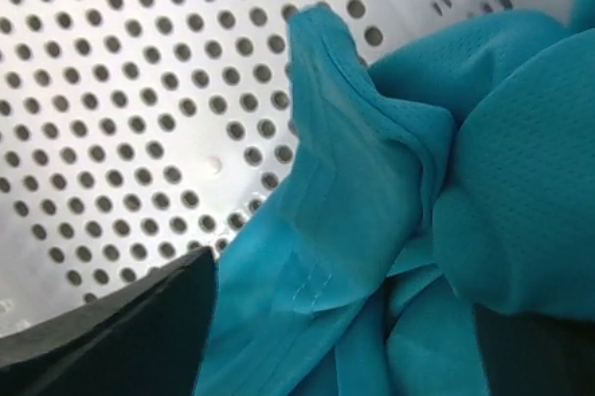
How far are the pincers' tips from the white basket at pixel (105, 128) in inches? -> The fingertips are 4.9 in from the white basket.
Does the end effector need a leftward or rightward shift to align with the teal cloth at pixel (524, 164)? -> Looks like right.
